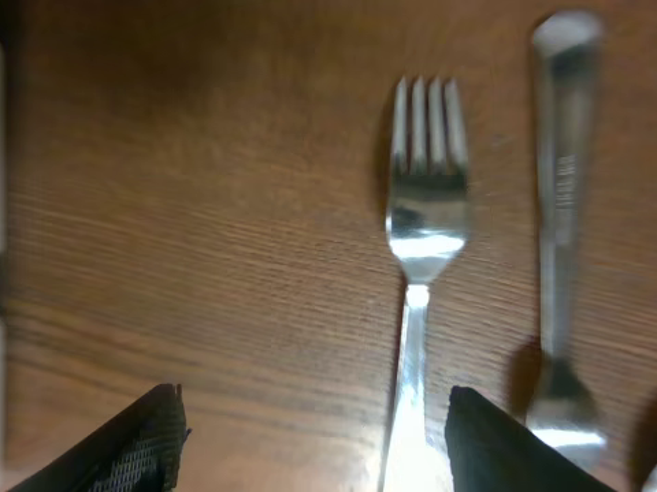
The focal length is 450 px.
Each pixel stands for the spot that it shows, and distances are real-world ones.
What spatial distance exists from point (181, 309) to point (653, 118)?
7.24 inches

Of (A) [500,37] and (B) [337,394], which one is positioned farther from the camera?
(B) [337,394]

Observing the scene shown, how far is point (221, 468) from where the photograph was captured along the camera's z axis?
0.184 metres

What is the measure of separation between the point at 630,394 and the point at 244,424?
0.153 meters

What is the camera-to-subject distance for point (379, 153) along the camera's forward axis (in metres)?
0.159

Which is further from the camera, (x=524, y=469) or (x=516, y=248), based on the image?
(x=516, y=248)

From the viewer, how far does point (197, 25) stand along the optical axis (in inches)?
5.91

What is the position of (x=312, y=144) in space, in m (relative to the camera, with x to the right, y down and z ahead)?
(-0.006, -0.036, 0.158)

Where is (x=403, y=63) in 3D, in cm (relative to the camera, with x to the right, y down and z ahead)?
(2.6, -6.3, 15.3)

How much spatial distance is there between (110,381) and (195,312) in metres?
0.048

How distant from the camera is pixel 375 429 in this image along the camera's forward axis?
0.593 ft

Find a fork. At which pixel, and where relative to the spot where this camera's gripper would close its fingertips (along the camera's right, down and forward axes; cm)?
[426,217], offset (3.7, -4.4, 5.6)

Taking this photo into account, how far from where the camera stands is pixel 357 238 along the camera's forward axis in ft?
0.541

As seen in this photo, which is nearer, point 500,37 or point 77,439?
point 500,37

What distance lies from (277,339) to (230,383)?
0.088 ft

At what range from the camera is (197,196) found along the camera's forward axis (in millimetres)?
162

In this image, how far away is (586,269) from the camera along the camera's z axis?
6.58 inches

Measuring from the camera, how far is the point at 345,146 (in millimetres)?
159
